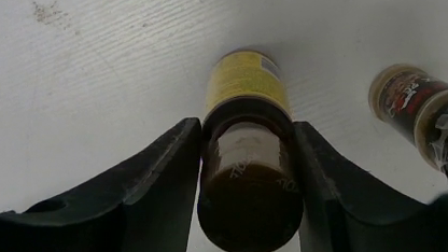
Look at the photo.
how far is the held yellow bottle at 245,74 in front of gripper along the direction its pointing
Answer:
3.8 cm
